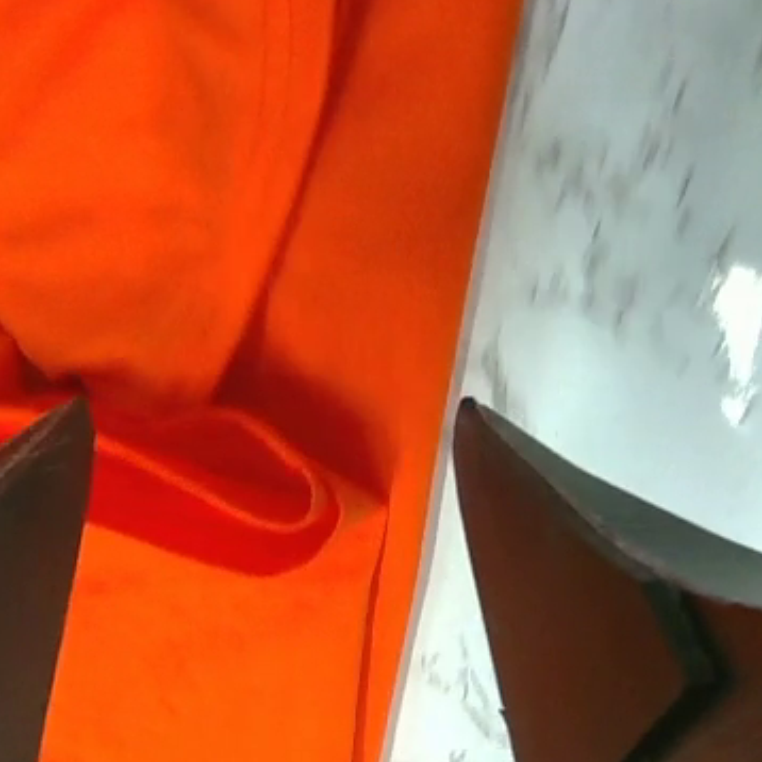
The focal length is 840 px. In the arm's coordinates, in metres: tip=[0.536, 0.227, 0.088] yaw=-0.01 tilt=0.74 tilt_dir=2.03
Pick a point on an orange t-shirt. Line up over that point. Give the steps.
Orange t-shirt: pixel (122, 84)
Spot straight below the gripper: (363, 346)
Gap right in the picture ≈ -0.060 m
Gap up in the picture ≈ 0.062 m
Picture right, in the arm's axes = (cos(yaw), sin(yaw)) = (cos(-0.01), sin(-0.01)) = (1.000, -0.010)
Picture up, in the arm's axes = (-sin(yaw), cos(yaw)) = (0.010, 1.000)
Move = gap right × picture right + gap up × picture up = -0.060 × (1.000, -0.010) + 0.062 × (0.010, 1.000) = (-0.059, 0.063) m
New position = tip + move = (0.536, 0.227) + (-0.059, 0.063) = (0.477, 0.290) m
Distance to move = √((-0.059)² + 0.063²) = 0.086 m
Lined up before moving (within 0.02 m)? 0.086 ≥ 0.02, so no
